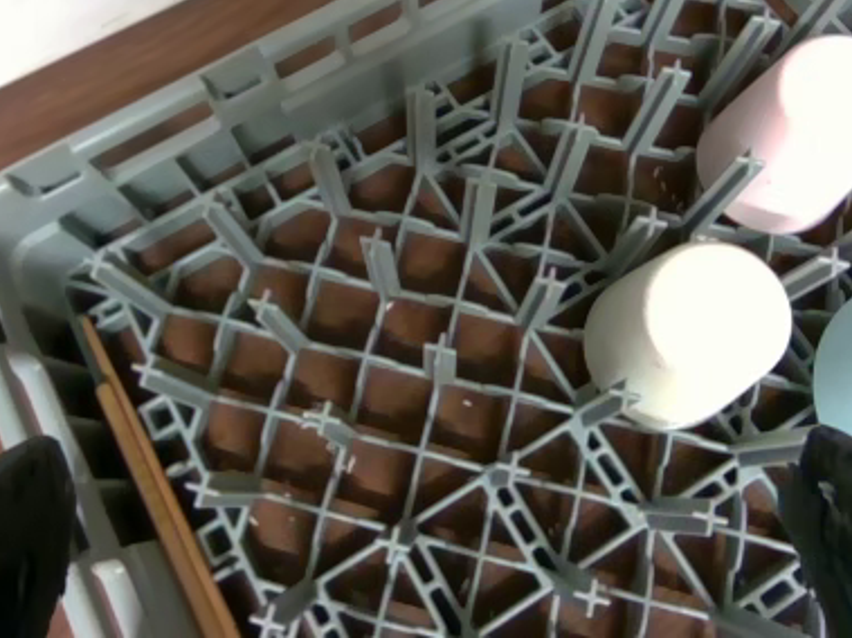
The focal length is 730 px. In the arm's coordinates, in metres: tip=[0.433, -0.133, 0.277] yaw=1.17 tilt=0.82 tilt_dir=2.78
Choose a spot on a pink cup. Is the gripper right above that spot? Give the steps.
Pink cup: pixel (821, 111)
Where the gripper would land: (443, 523)
Gap right in the image ≈ 0.163 m
Gap up in the image ≈ 0.163 m
Image right, in the arm's axes = (cos(yaw), sin(yaw)) = (cos(1.17), sin(1.17)) = (0.390, 0.921)
Image up, in the arm's axes = (-sin(yaw), cos(yaw)) = (-0.921, 0.390)
Move = gap right × image right + gap up × image up = 0.163 × (0.390, 0.921) + 0.163 × (-0.921, 0.390) = (-0.087, 0.214) m
New position = tip + move = (0.433, -0.133) + (-0.087, 0.214) = (0.346, 0.081) m
Length of the move = √((-0.087)² + 0.214²) = 0.231 m
Lined up (within 0.02 m)? 0.231 ≥ 0.02, so no
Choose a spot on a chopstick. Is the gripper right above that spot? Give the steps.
Chopstick: pixel (162, 504)
Where the gripper would land: (443, 523)
Gap right in the image ≈ -0.130 m
Gap up in the image ≈ 0.007 m
Image right, in the arm's axes = (cos(yaw), sin(yaw)) = (cos(1.17), sin(1.17)) = (0.390, 0.921)
Image up, in the arm's axes = (-sin(yaw), cos(yaw)) = (-0.921, 0.390)
Move = gap right × image right + gap up × image up = -0.130 × (0.390, 0.921) + 0.007 × (-0.921, 0.390) = (-0.057, -0.117) m
New position = tip + move = (0.433, -0.133) + (-0.057, -0.117) = (0.376, -0.250) m
Length of the move = √((-0.057)² + (-0.117)²) = 0.130 m
Lined up (within 0.02 m)? 0.130 ≥ 0.02, so no
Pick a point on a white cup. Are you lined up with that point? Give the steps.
White cup: pixel (686, 324)
Where the gripper would land: (443, 523)
Gap right in the image ≈ 0.095 m
Gap up in the image ≈ 0.070 m
Image right, in the arm's axes = (cos(yaw), sin(yaw)) = (cos(1.17), sin(1.17)) = (0.390, 0.921)
Image up, in the arm's axes = (-sin(yaw), cos(yaw)) = (-0.921, 0.390)
Move = gap right × image right + gap up × image up = 0.095 × (0.390, 0.921) + 0.070 × (-0.921, 0.390) = (-0.027, 0.115) m
New position = tip + move = (0.433, -0.133) + (-0.027, 0.115) = (0.406, -0.018) m
Length of the move = √((-0.027)² + 0.115²) = 0.118 m
Lined up (within 0.02 m)? 0.118 ≥ 0.02, so no
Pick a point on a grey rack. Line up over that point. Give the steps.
Grey rack: pixel (338, 230)
Where the gripper would land: (443, 523)
Gap right in the image ≈ -0.057 m
Gap up in the image ≈ 0.149 m
Image right, in the arm's axes = (cos(yaw), sin(yaw)) = (cos(1.17), sin(1.17)) = (0.390, 0.921)
Image up, in the arm's axes = (-sin(yaw), cos(yaw)) = (-0.921, 0.390)
Move = gap right × image right + gap up × image up = -0.057 × (0.390, 0.921) + 0.149 × (-0.921, 0.390) = (-0.159, 0.006) m
New position = tip + move = (0.433, -0.133) + (-0.159, 0.006) = (0.274, -0.127) m
Length of the move = √((-0.159)² + 0.006²) = 0.159 m
Lined up already (within 0.02 m)? 0.159 ≥ 0.02, so no
